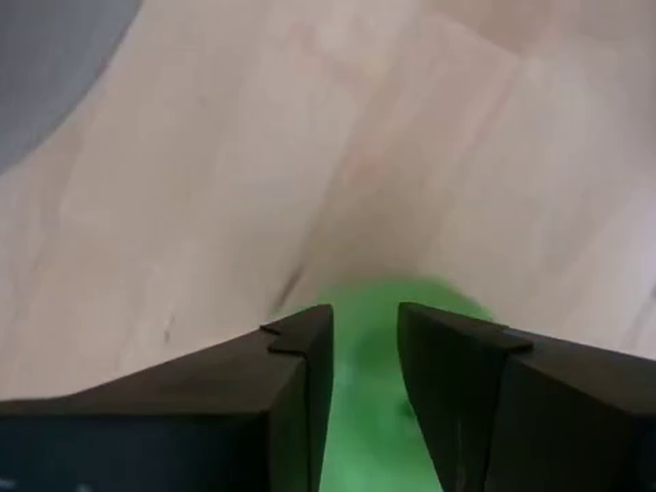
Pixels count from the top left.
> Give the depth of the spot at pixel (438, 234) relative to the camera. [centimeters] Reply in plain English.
Looks like 18.4 cm.
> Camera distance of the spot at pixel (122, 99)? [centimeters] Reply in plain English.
17.1 cm from the camera.
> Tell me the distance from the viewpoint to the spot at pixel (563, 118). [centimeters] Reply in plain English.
It's 18.2 cm away.
